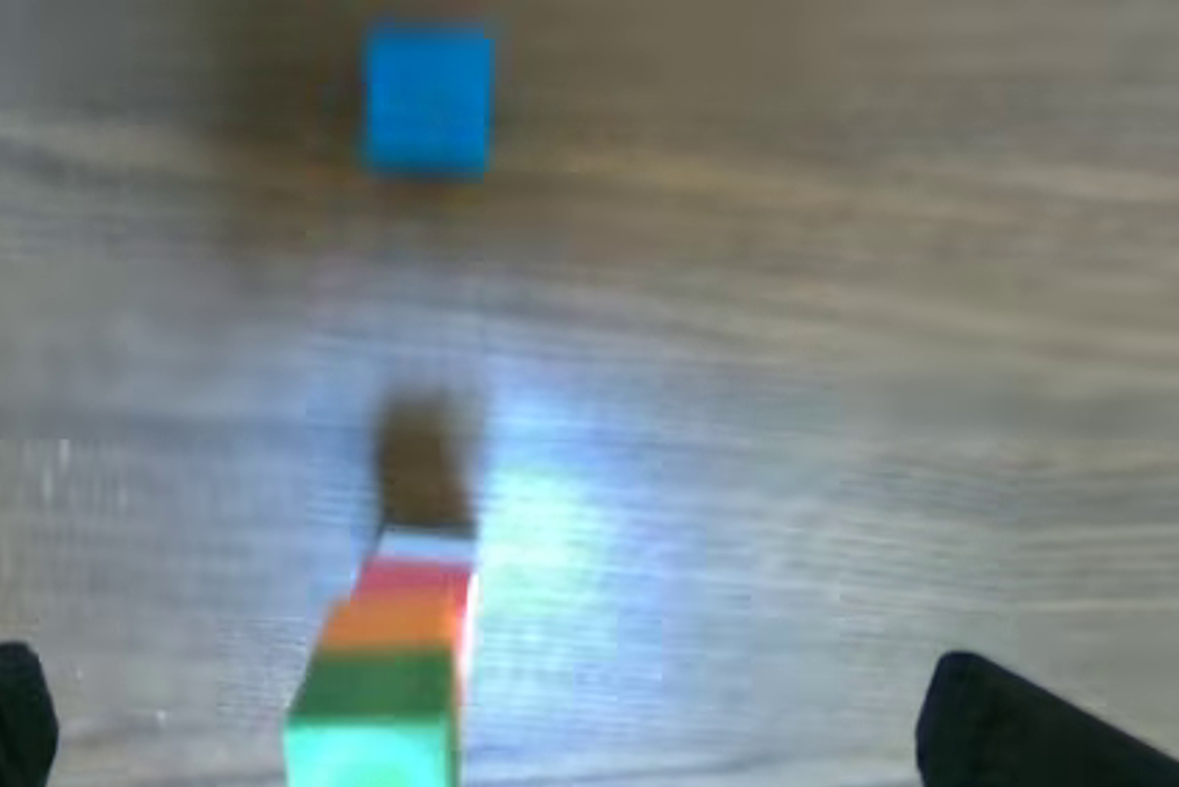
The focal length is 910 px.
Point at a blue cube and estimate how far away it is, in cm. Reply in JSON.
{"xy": [424, 95], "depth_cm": 19.9}
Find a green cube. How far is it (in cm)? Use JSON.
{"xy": [376, 768], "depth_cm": 15.4}
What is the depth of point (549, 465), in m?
0.239
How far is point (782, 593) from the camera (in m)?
0.246
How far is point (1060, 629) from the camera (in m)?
0.247
